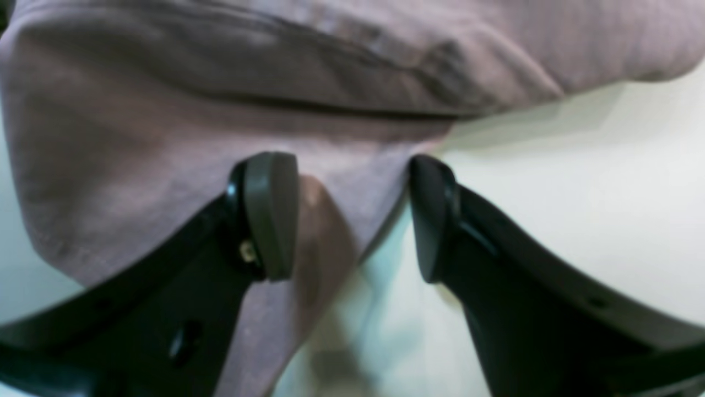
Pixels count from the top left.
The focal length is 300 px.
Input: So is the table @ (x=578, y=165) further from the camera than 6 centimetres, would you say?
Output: yes
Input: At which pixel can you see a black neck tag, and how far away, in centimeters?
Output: There isn't a black neck tag in this view.
